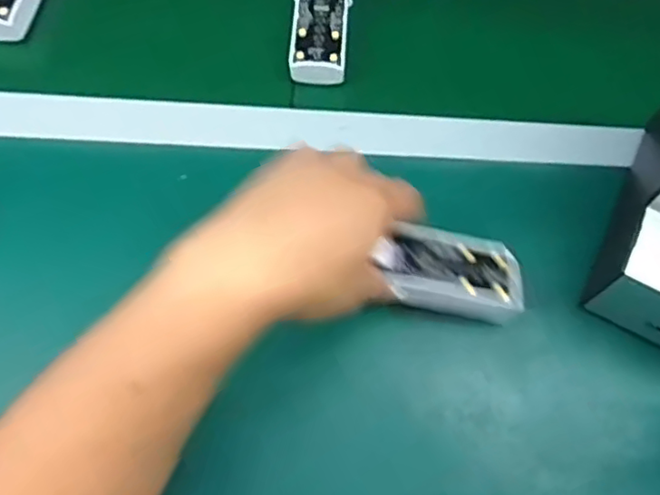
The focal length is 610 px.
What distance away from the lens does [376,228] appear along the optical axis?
1.094 feet

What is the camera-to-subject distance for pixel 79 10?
1.915 ft

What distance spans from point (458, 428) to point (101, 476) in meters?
0.22

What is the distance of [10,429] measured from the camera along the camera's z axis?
0.31 m

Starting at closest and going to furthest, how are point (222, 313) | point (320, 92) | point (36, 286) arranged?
point (222, 313) < point (36, 286) < point (320, 92)

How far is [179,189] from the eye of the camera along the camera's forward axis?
0.48 meters

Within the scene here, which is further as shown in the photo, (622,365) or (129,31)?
(129,31)

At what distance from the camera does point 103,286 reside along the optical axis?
0.48m

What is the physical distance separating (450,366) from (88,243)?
0.28 metres

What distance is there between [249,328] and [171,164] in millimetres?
218

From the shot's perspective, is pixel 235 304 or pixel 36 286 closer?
pixel 235 304

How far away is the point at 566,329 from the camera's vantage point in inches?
16.69

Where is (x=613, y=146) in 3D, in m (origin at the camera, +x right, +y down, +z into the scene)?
(0.242, -0.086, 0.488)

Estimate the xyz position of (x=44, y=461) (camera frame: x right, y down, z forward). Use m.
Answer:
(-0.121, 0.092, 0.296)

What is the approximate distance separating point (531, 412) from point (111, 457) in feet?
0.86

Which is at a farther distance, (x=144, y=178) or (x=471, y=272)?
(x=144, y=178)

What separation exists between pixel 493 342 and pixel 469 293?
49 mm

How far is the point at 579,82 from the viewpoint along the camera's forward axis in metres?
0.59

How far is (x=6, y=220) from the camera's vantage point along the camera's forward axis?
0.47m

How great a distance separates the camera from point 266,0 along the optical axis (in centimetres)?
59.3

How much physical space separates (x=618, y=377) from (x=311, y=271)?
25.0 cm

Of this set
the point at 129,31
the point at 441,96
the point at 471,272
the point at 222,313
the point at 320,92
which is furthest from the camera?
the point at 441,96

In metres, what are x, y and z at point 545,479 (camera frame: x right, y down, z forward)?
(0.144, 0.154, 0.403)
